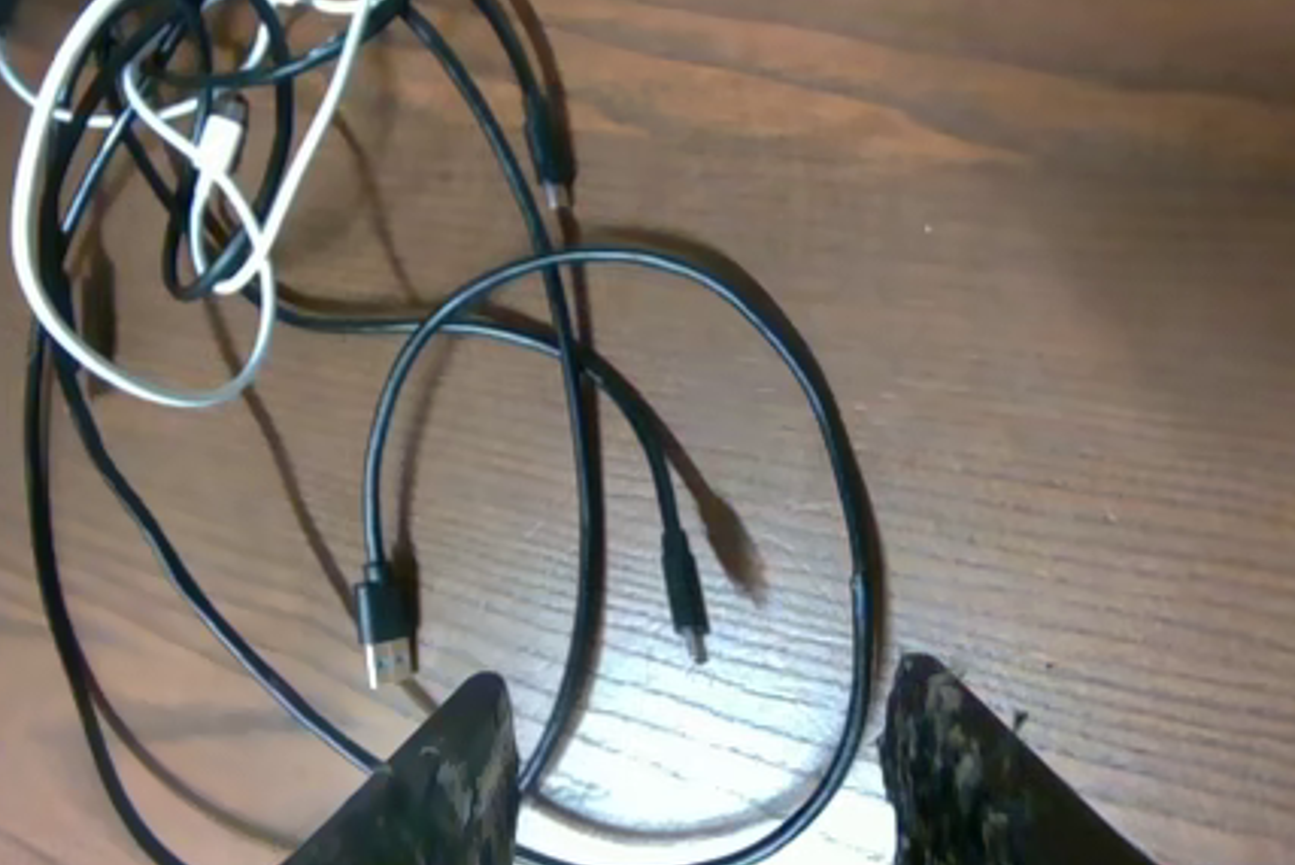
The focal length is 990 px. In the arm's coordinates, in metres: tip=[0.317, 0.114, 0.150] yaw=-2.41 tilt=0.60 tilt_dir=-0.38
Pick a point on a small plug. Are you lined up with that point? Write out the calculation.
Small plug: at (674, 550)
Spot straight below the gripper: (863, 613)
Gap right in the image ≈ -0.049 m
Gap up in the image ≈ 0.014 m
Image right, in the arm's axes = (cos(yaw), sin(yaw)) = (cos(-2.41), sin(-2.41)) = (-0.744, -0.668)
Image up, in the arm's axes = (-sin(yaw), cos(yaw)) = (0.668, -0.744)
Move = gap right × image right + gap up × image up = -0.049 × (-0.744, -0.668) + 0.014 × (0.668, -0.744) = (0.046, 0.022) m
Goal = tip + move = (0.317, 0.114) + (0.046, 0.022) = (0.363, 0.136) m
Length of the move = √(0.046² + 0.022²) = 0.051 m
Lined up (within 0.02 m)? 0.051 ≥ 0.02, so no
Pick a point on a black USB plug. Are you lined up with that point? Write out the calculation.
Black USB plug: at (386, 611)
Spot straight below the gripper: (863, 613)
Gap right in the image ≈ -0.134 m
Gap up in the image ≈ -0.004 m
Image right, in the arm's axes = (cos(yaw), sin(yaw)) = (cos(-2.41), sin(-2.41)) = (-0.744, -0.668)
Image up, in the arm's axes = (-sin(yaw), cos(yaw)) = (0.668, -0.744)
Move = gap right × image right + gap up × image up = -0.134 × (-0.744, -0.668) + (-0.004) × (0.668, -0.744) = (0.097, 0.092) m
Goal = tip + move = (0.317, 0.114) + (0.097, 0.092) = (0.414, 0.206) m
Length of the move = √(0.097² + 0.092²) = 0.134 m
Lined up (within 0.02 m)? 0.134 ≥ 0.02, so no
